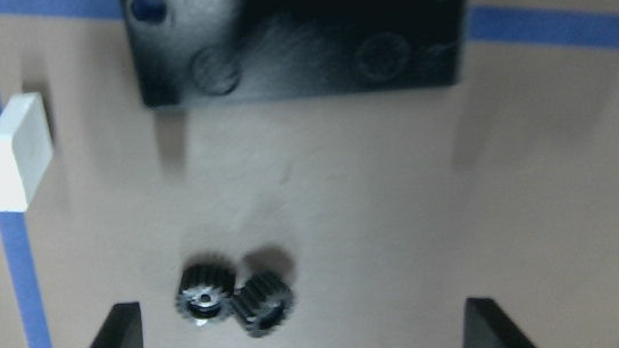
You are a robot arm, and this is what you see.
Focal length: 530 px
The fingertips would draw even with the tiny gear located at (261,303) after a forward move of 0.9 inches.
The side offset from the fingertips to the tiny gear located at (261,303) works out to 0.5 inches to the left.
